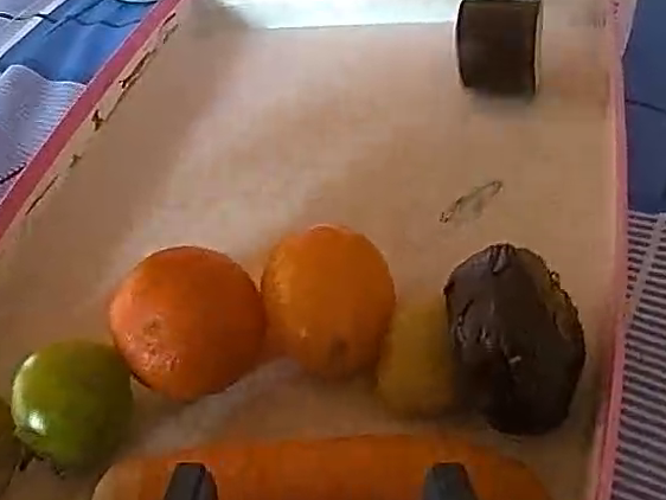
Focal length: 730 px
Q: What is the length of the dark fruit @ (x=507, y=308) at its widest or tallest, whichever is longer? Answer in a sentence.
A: It measures roughly 42 millimetres.
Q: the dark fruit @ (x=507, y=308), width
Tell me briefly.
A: 28 millimetres, roughly.
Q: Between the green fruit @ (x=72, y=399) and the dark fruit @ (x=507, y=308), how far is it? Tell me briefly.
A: Roughly 105 millimetres.
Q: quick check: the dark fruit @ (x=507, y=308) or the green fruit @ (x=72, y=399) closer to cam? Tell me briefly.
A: The dark fruit.
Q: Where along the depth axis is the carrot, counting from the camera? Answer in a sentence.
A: That's 145 millimetres.
